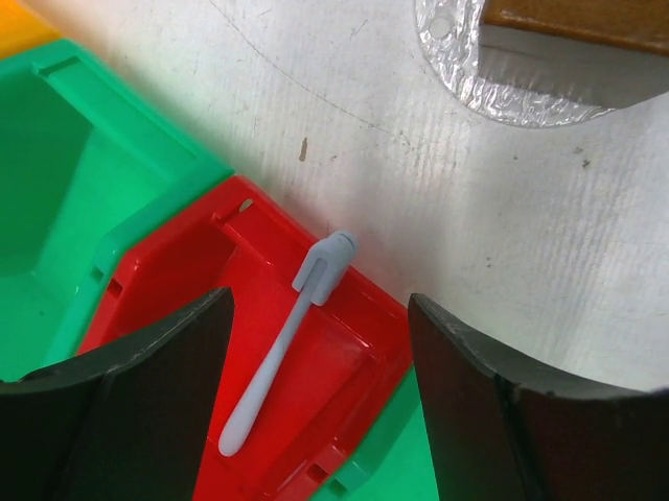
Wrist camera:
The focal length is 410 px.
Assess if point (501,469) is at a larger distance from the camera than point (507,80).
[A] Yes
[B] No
B
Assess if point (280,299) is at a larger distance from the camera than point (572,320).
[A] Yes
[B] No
A
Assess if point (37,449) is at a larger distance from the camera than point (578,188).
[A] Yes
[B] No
B
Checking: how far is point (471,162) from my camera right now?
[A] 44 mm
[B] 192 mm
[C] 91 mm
B
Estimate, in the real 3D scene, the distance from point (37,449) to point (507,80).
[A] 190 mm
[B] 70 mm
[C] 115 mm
A
